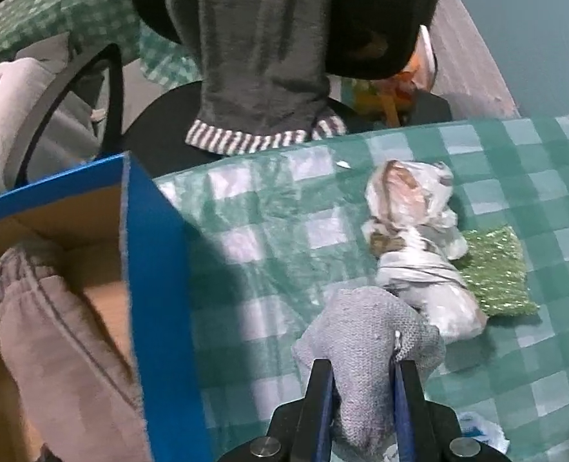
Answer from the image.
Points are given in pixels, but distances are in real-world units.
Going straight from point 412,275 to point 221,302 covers 14.7 centimeters.
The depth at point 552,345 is 25.8 centimeters.
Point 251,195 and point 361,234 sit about 9.8 centimeters from each other.
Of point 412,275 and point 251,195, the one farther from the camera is point 251,195.
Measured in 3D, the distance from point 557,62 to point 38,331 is 78.6 centimeters.
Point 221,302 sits 30.5 centimeters from the camera.
